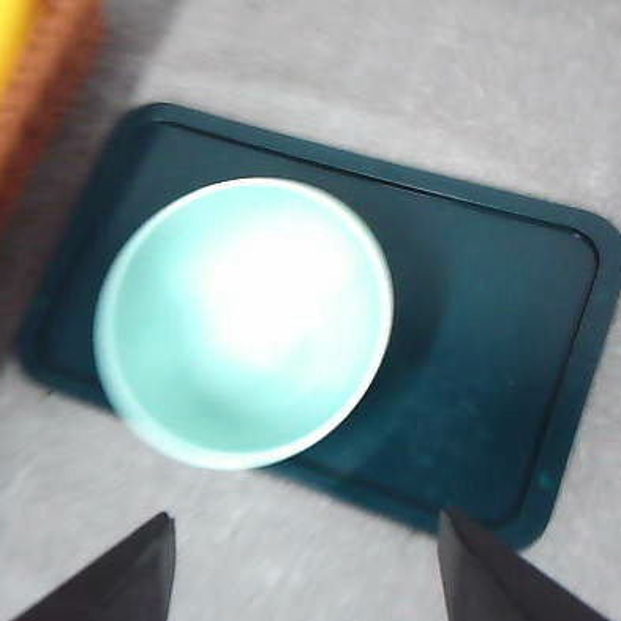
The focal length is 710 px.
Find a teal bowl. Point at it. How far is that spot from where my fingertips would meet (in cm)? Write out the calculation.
Where the fingertips would meet: at (309, 535), depth ~ 12.3 cm
Teal bowl: at (244, 318), depth ~ 34.4 cm
Ahead = object depth - fingertip depth = 34.4 - 12.3 = 22.1 cm
Right of the fingertips ~ -3.0 cm
Down from the fingertips ~ -5.2 cm
Straight-line distance = sqrt(ahead**2 + right**2 + down**2) = sqrt(22.1**2 + (-3.0)**2 + (-5.2)**2) = 22.9 cm
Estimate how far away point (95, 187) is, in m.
0.378
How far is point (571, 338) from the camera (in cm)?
32.0
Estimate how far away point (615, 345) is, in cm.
32.1
